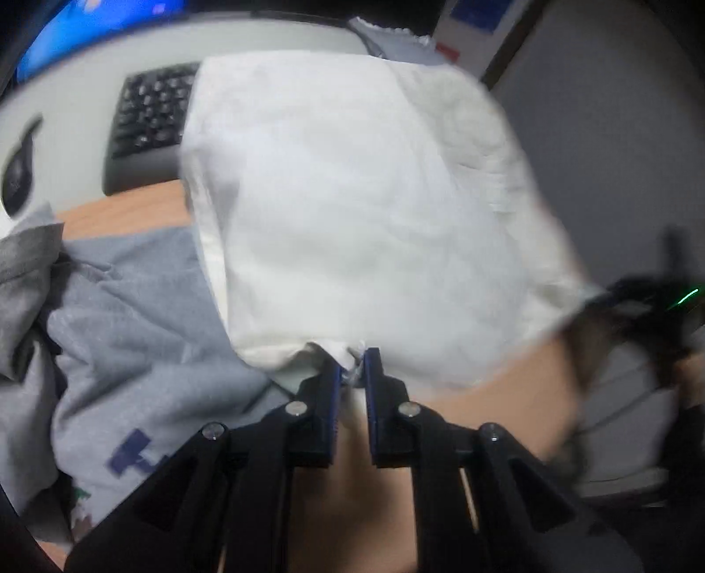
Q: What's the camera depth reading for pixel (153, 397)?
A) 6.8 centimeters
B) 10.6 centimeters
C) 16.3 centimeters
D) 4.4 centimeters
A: B) 10.6 centimeters
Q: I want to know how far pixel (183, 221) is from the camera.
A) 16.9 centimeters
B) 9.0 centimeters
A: A) 16.9 centimeters
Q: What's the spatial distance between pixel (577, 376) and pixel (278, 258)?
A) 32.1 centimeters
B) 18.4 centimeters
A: A) 32.1 centimeters
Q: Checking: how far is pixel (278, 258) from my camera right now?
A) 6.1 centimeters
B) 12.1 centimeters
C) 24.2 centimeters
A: B) 12.1 centimeters
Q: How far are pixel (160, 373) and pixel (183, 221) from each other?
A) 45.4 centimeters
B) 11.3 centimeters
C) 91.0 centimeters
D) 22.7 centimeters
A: B) 11.3 centimeters
